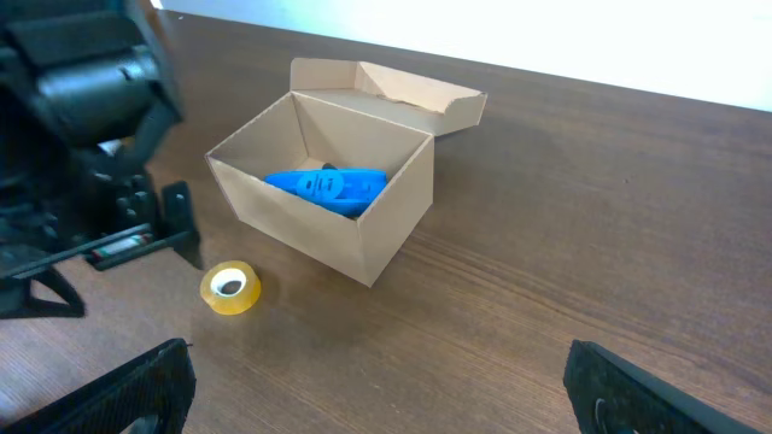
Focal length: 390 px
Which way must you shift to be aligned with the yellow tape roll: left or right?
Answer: Left.
